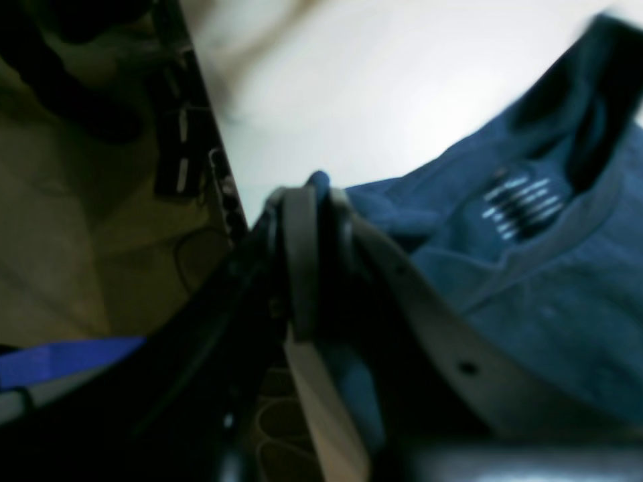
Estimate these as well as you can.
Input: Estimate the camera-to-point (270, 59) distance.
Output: approx. 22.2 cm
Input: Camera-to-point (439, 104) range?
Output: approx. 21.6 cm
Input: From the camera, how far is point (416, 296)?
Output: approx. 7.1 cm
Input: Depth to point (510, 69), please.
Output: approx. 22.0 cm
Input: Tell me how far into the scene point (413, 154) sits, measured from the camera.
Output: approx. 21.2 cm
